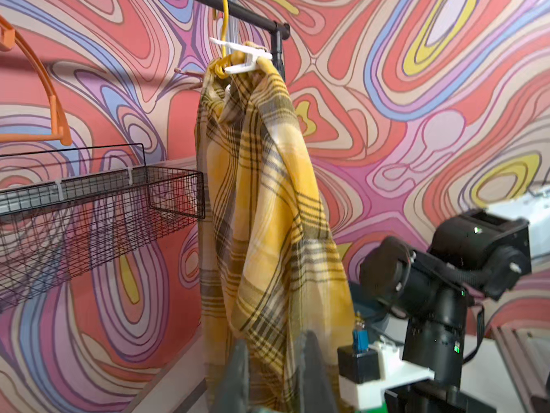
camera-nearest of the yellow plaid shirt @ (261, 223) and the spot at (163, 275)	the yellow plaid shirt @ (261, 223)
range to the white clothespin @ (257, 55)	0.32 m
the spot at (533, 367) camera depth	0.64 m
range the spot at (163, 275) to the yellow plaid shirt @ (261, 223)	0.49 m
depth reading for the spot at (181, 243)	0.73 m
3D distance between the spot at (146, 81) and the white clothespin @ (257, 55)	0.41 m
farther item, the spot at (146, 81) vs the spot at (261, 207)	the spot at (146, 81)
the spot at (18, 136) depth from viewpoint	0.39 m
